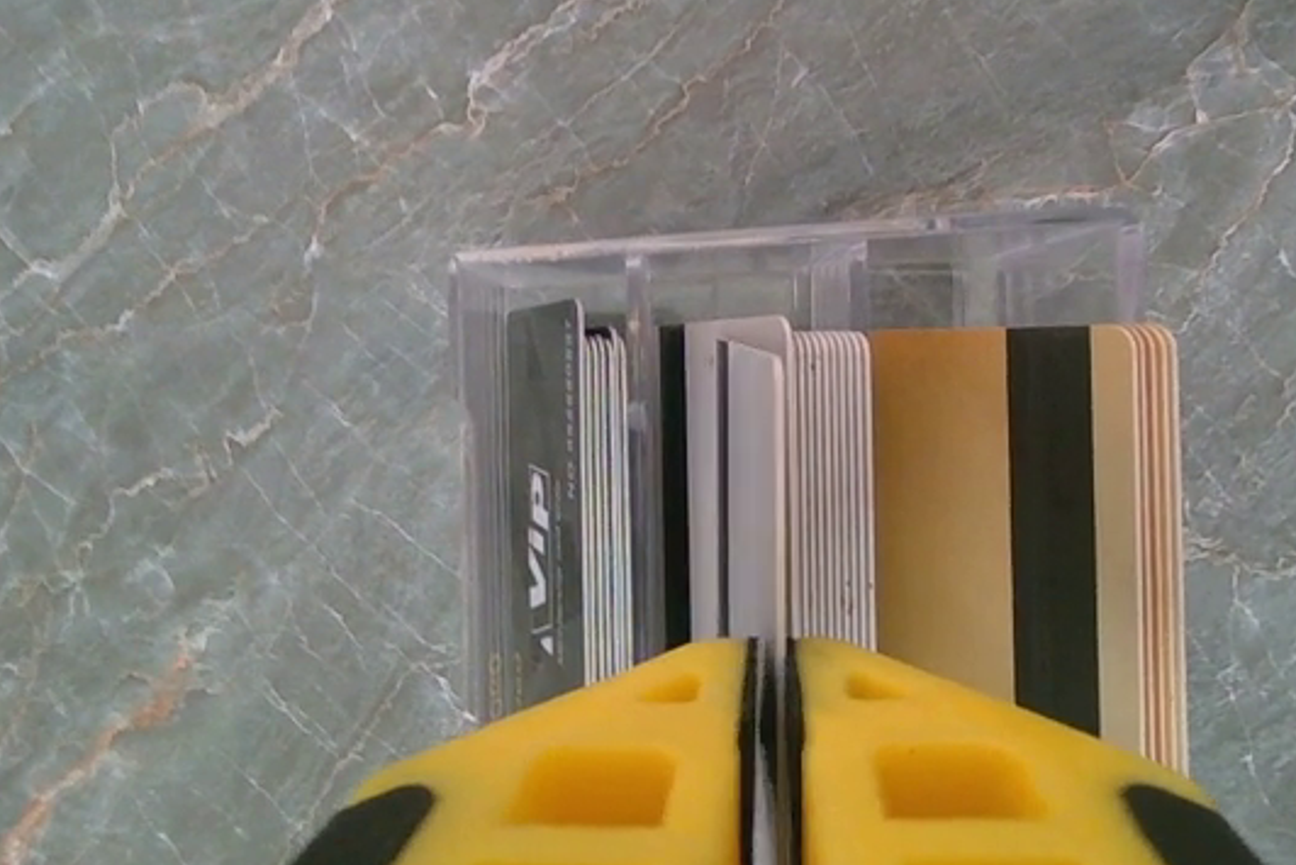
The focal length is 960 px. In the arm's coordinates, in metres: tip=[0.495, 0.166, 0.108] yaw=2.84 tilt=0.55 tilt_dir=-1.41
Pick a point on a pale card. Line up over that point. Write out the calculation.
Pale card: at (753, 454)
Going straight down, the gripper lands at: (829, 614)
Error right in the image ~ -0.008 m
Error up in the image ~ 0.020 m
Image right, in the arm's axes = (cos(yaw), sin(yaw)) = (cos(2.84), sin(2.84)) = (-0.955, 0.297)
Image up, in the arm's axes = (-sin(yaw), cos(yaw)) = (-0.297, -0.955)
Move = error right * image right + error up * image up = -0.008 * (-0.955, 0.297) + 0.020 * (-0.297, -0.955) = (0.002, -0.021) m
Goal = tip + move = (0.495, 0.166) + (0.002, -0.021) = (0.497, 0.145) m
Length of the move = sqrt(0.002**2 + (-0.021)**2) = 0.021 m
Lined up before the move (within 0.02 m)? 0.021 >= 0.02, so no
